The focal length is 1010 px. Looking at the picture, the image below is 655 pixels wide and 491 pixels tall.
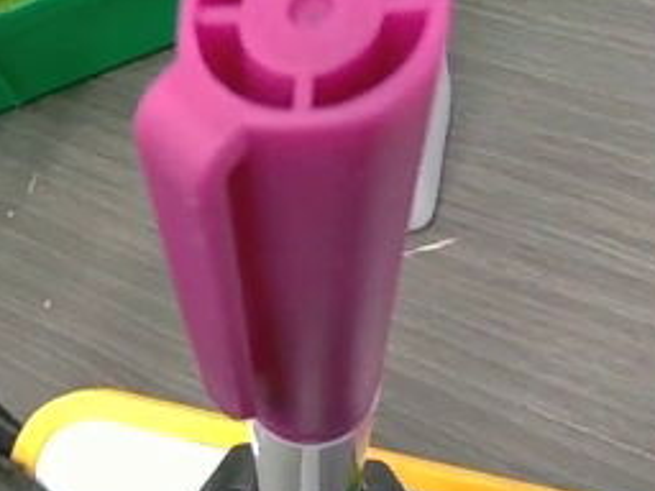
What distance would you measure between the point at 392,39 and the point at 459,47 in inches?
15.20

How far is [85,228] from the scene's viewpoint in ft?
1.424

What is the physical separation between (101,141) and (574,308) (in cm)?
22.5

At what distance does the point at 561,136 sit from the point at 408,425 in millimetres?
132

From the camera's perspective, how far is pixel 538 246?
0.374 meters

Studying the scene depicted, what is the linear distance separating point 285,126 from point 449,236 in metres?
0.333

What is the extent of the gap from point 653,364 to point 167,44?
26.5 cm

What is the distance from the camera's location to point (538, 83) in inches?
16.31

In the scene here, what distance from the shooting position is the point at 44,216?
1.454 ft

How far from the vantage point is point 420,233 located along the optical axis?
1.281 feet

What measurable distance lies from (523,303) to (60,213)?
20.6 centimetres

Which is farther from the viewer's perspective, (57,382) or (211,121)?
(57,382)

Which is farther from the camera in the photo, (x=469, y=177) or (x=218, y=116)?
(x=469, y=177)

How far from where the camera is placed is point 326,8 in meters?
0.059

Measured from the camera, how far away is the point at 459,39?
0.437 metres

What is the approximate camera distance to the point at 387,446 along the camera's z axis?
0.346m

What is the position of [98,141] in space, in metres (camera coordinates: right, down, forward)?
(-0.103, -0.046, 0.458)

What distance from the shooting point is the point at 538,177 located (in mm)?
390

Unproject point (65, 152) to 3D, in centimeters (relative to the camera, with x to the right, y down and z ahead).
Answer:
(-11.9, -4.2, 46.1)

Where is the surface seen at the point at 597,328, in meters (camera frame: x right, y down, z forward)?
(0.095, 0.029, 0.351)
